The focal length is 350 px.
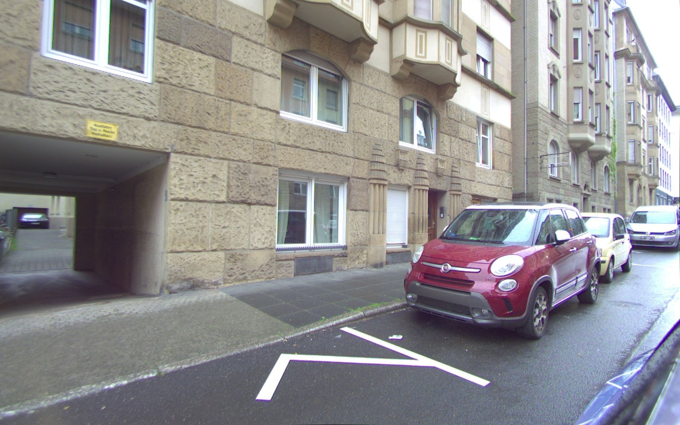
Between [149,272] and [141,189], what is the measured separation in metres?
1.80

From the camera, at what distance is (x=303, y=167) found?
7586 mm

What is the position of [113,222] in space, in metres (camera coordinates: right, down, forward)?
(-6.24, 0.40, 9.89)

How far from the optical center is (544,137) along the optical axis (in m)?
16.9

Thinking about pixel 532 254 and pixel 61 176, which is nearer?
pixel 532 254

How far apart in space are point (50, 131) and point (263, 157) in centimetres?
328

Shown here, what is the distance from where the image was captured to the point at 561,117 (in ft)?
60.7

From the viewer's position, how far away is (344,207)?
859 centimetres

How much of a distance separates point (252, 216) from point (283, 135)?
1.77m

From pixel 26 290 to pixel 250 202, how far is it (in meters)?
6.19

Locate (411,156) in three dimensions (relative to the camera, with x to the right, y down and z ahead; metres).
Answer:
(2.17, -1.44, 10.07)

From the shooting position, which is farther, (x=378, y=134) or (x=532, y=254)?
(x=378, y=134)

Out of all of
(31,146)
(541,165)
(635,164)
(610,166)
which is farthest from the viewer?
(635,164)

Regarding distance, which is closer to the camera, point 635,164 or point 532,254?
point 532,254

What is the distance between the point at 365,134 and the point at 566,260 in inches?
209

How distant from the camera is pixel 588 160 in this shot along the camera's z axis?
21537mm

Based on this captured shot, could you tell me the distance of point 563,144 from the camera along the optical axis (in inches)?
733

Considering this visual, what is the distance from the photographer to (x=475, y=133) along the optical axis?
12.5 m

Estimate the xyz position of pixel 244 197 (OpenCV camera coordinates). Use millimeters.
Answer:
(-1734, -194, 6685)

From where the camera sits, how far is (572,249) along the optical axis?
16.8 ft

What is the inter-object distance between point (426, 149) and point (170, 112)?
7.36 metres

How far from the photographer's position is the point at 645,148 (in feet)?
102

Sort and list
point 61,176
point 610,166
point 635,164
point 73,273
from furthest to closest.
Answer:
1. point 635,164
2. point 610,166
3. point 73,273
4. point 61,176
